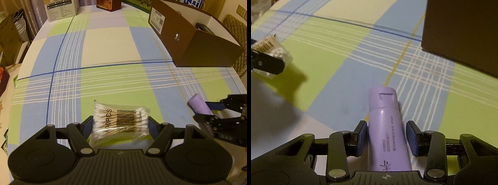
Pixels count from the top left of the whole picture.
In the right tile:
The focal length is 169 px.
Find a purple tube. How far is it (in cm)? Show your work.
Pixel: (386, 131)
Edges: (368, 129), (403, 128)
Size in the image = sqrt((403 - 368)**2 + (129 - 128)**2) = 35 px
Real size ~ 2.8 cm
Depth = focal length * real size / size in the image = 169 * 2.8 / 35 = 13.5 cm
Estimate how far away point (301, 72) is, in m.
0.22
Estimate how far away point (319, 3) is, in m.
0.34
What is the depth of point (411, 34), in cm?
25.9
